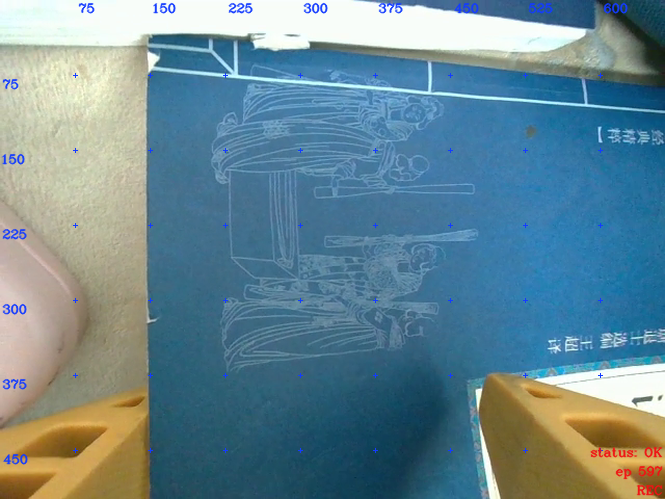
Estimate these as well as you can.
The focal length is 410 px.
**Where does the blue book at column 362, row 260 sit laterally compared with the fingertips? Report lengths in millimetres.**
right: 7 millimetres

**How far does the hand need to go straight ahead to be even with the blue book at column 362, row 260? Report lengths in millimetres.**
around 16 millimetres

